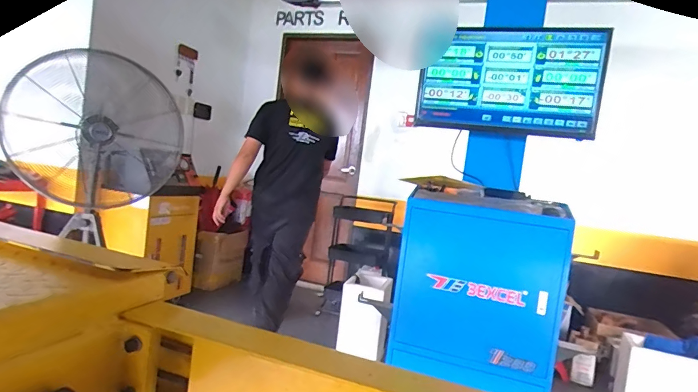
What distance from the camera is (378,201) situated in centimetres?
287.7

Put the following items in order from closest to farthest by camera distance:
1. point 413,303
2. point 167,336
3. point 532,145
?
1. point 167,336
2. point 413,303
3. point 532,145

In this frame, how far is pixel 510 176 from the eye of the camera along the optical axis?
1.756 metres

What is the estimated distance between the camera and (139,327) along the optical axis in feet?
1.947

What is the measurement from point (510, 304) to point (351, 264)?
1.573 m

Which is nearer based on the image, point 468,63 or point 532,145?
point 468,63

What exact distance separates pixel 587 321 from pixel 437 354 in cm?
142.2

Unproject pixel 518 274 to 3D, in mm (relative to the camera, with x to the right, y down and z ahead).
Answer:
(612, 284, 1470)

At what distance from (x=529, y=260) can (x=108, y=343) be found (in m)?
1.314

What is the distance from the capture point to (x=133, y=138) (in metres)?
2.053

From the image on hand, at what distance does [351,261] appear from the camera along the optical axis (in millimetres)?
2914

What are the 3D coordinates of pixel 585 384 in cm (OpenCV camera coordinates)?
(124.1, 98.9, 213.8)

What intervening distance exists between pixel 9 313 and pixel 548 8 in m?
1.999

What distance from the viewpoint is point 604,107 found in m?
2.403

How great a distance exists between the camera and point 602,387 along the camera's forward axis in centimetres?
213.4

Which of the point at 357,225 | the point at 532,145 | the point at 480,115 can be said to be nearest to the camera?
the point at 480,115

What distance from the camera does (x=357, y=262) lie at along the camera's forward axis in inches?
115.77

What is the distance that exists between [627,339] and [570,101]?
1.050 metres

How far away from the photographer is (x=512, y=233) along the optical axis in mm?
1469

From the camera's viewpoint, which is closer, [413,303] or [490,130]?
[413,303]

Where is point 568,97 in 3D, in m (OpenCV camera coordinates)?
(0.865, -0.389, 1.607)

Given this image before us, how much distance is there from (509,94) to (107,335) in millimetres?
1612

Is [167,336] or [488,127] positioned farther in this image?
[488,127]
